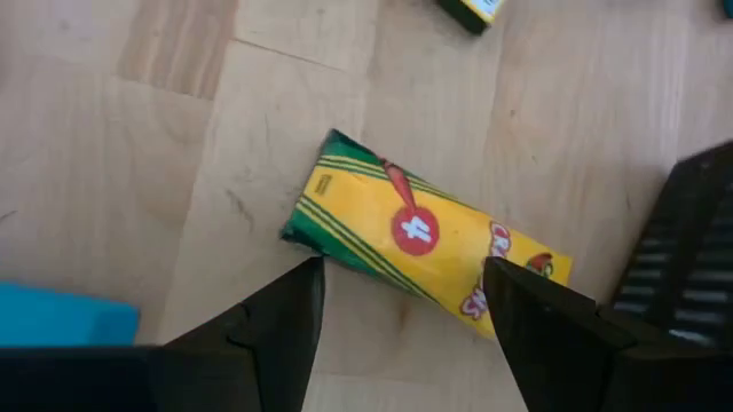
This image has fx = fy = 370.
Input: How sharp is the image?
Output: Somewhat blurry
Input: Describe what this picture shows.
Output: A black gripper is positioned over a yellow and green crayon box on a light wooden surface, with a blue object, a black slotted object and other items partly visible around the edges.
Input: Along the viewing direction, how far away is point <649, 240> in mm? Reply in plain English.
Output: Its depth is about 144 mm.
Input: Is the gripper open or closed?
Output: The gripper is open.
